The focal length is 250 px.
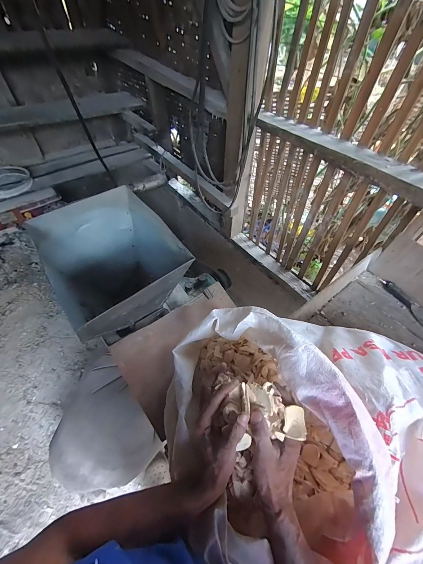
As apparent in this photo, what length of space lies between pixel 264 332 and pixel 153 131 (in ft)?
4.526

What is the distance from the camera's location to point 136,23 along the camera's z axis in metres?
1.189

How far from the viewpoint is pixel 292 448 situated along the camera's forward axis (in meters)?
0.363

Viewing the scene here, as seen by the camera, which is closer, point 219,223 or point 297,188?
point 297,188

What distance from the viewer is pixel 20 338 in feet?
4.710

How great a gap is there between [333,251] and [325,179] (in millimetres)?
289

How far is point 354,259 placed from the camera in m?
0.957

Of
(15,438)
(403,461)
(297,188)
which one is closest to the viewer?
(403,461)

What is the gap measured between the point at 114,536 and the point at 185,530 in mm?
94

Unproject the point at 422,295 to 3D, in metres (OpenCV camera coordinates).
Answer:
(0.614, 0.040, 0.727)

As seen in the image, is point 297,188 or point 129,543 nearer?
point 129,543

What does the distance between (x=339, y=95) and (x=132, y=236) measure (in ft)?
2.360

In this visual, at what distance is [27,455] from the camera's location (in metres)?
1.128

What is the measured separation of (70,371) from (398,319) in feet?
4.927

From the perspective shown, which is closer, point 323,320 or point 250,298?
point 323,320

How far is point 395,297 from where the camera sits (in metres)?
0.765

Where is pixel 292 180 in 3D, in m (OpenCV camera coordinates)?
(0.318, -0.398, 0.985)

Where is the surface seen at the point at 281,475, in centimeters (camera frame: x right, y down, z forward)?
(9.6, 26.4, 34.2)

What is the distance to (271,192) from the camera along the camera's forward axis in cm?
111.6

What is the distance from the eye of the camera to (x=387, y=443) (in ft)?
1.144

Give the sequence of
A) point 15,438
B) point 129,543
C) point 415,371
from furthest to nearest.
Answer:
point 15,438 → point 415,371 → point 129,543

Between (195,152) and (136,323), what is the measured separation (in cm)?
85.2

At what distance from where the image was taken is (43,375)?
1.341 m
